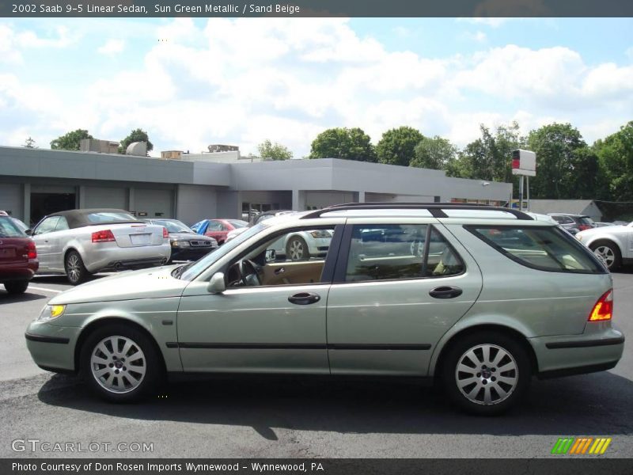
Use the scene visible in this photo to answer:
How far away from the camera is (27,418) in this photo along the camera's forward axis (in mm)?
4934

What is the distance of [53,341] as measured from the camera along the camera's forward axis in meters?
5.29

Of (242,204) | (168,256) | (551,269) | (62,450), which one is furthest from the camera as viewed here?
(242,204)

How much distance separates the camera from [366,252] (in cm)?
516

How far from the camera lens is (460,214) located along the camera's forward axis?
538 cm

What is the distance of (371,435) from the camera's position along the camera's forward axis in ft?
15.1

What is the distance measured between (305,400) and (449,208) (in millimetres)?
2094

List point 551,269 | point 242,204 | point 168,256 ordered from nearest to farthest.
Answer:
point 551,269
point 168,256
point 242,204

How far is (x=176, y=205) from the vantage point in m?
39.5

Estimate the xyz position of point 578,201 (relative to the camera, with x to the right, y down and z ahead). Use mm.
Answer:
(27490, -3784, 66375)

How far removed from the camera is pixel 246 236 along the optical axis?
552cm

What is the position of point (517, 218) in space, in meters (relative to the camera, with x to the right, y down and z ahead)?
(1.71, -0.16, 5.39)

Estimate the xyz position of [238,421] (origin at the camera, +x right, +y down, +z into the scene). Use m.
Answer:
(-0.60, 1.42, 4.87)

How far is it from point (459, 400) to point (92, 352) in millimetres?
3004

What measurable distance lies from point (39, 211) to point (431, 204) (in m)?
31.9

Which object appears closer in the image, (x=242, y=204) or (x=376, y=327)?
(x=376, y=327)

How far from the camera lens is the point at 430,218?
17.3ft

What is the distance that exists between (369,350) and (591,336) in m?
1.78

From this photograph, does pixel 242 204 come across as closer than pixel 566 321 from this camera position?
No

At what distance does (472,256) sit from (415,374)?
106 cm

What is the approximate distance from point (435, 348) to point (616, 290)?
9432mm

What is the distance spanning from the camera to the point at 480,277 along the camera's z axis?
5.02 m
